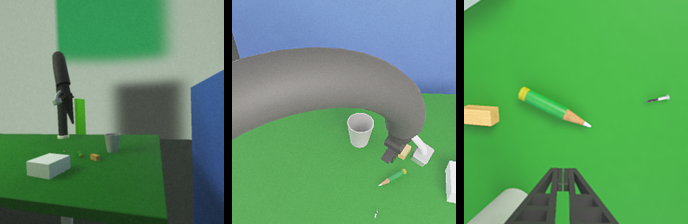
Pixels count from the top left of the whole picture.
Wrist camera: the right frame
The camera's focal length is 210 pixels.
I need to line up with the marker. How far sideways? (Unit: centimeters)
1.7 centimeters to the left.
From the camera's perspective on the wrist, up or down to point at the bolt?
Up.
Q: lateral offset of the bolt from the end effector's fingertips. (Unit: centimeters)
10.9 centimeters to the right.
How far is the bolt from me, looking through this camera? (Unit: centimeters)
22.7 centimeters.
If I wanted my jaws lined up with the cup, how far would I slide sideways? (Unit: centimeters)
8.5 centimeters to the left.
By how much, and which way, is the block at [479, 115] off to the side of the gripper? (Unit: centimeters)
10.7 centimeters to the left.
